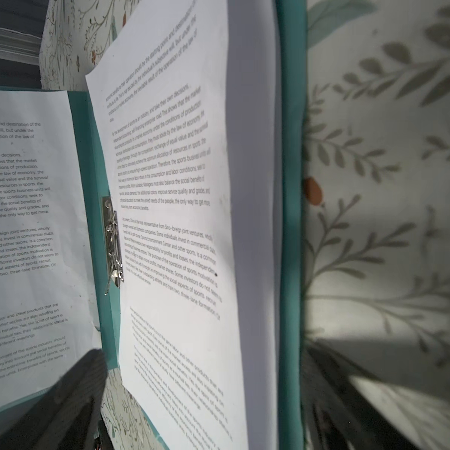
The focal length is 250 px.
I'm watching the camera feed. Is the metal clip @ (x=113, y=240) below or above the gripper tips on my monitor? above
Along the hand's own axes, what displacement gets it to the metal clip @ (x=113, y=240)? left by 0.088 m; down by 0.043 m; forward by 0.154 m
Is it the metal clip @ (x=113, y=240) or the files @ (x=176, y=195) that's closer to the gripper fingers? files
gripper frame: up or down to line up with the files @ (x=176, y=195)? up
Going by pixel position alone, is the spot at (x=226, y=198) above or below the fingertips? above
